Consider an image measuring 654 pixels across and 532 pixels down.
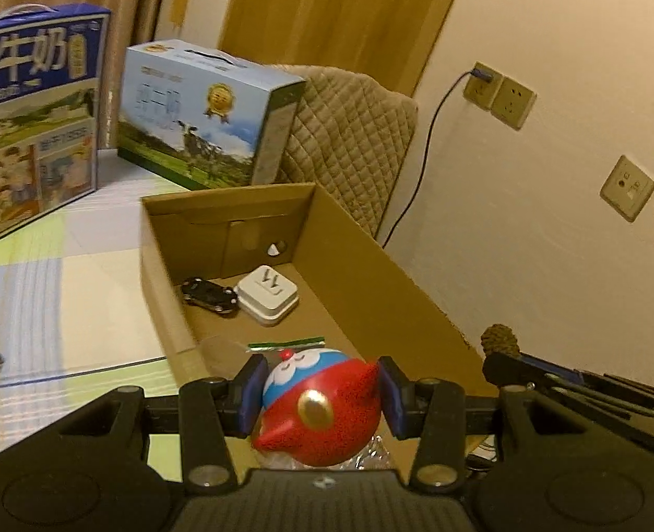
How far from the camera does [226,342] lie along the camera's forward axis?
404 mm

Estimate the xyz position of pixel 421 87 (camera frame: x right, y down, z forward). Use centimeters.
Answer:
(23.3, -43.9, 87.1)

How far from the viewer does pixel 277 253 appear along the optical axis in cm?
50.5

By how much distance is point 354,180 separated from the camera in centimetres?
89.3

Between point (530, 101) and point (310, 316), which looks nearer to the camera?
point (310, 316)

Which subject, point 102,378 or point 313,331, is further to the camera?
point 313,331

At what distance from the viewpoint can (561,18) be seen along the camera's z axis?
54.5cm

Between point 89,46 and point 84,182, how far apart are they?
204 mm

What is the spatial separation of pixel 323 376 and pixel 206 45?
28.97 inches

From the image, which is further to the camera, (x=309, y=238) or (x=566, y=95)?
(x=566, y=95)

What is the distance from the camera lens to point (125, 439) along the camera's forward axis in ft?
0.22

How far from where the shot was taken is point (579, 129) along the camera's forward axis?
580 millimetres

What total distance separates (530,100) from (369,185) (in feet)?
1.42

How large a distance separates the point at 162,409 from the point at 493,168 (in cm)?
80.7

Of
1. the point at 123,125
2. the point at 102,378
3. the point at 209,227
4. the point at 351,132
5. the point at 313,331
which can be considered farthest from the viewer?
the point at 351,132

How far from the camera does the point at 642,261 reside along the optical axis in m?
0.52

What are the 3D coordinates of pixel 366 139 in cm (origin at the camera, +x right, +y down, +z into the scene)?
(8.8, -28.3, 84.1)

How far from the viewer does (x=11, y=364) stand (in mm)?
285

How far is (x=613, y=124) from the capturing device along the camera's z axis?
0.52 m

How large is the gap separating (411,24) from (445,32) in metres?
0.10

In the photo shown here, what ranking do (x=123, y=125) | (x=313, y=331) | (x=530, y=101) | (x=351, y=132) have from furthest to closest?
(x=351, y=132), (x=530, y=101), (x=123, y=125), (x=313, y=331)

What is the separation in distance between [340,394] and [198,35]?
2.725ft

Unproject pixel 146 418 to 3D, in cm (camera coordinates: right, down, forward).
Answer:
(-4.7, 3.9, 8.8)
